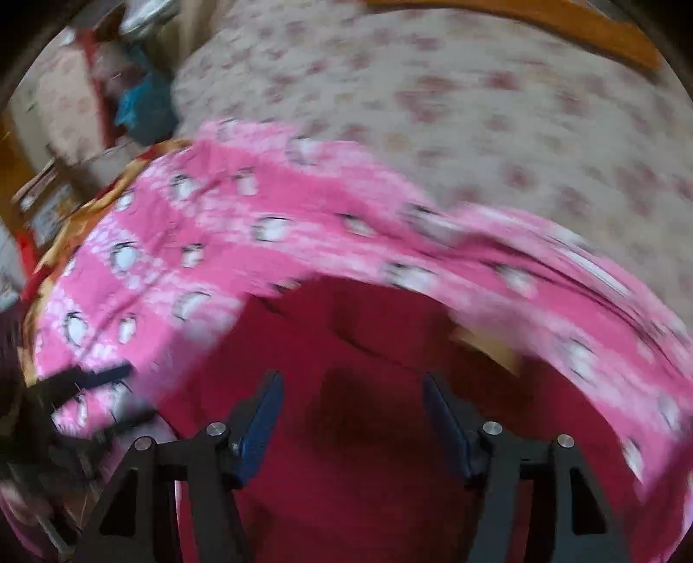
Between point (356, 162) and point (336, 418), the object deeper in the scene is point (356, 162).
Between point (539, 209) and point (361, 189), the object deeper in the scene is point (361, 189).
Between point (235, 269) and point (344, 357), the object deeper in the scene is point (235, 269).
